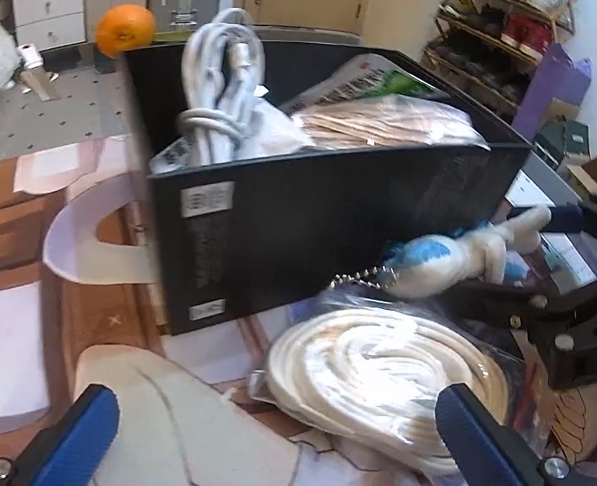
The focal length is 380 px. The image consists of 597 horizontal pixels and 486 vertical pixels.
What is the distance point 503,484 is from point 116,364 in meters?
0.130

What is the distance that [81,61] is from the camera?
4.787 feet

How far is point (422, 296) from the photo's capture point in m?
0.146

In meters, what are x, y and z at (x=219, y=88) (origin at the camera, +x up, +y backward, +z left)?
(0.064, -0.145, 0.032)

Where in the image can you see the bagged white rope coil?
[380, 373]

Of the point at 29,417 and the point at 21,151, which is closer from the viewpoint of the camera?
the point at 29,417

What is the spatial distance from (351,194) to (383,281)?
45 mm

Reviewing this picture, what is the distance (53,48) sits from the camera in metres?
1.359

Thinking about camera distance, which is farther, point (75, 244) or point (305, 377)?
point (75, 244)

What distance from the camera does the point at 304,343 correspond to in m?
0.128

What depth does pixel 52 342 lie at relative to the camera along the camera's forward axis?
0.404ft

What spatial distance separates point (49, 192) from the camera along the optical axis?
0.181m

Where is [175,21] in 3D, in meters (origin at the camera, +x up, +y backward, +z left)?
(1.070, -1.523, 0.565)

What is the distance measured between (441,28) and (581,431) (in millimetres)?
2072

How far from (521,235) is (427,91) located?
91 mm

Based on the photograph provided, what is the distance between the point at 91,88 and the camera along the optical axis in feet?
4.061

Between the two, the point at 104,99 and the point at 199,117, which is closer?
the point at 199,117

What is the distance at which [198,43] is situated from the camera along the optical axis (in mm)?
144
